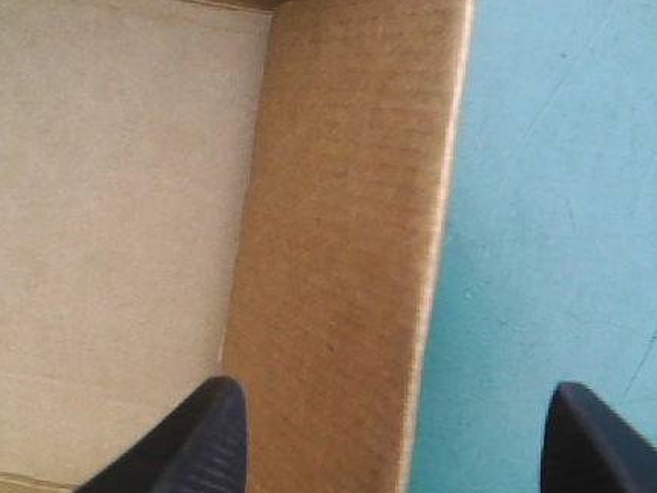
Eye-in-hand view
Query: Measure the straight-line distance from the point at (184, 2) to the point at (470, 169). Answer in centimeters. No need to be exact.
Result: Roughly 12 centimeters.
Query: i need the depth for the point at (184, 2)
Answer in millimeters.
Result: Depth: 273 millimeters.
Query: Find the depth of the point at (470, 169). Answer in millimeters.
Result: Around 270 millimeters.
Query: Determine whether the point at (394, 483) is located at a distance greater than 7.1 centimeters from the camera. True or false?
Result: true
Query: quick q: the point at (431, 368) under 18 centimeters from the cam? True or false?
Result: false
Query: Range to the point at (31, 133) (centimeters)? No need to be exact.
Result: It's about 28 centimeters away.
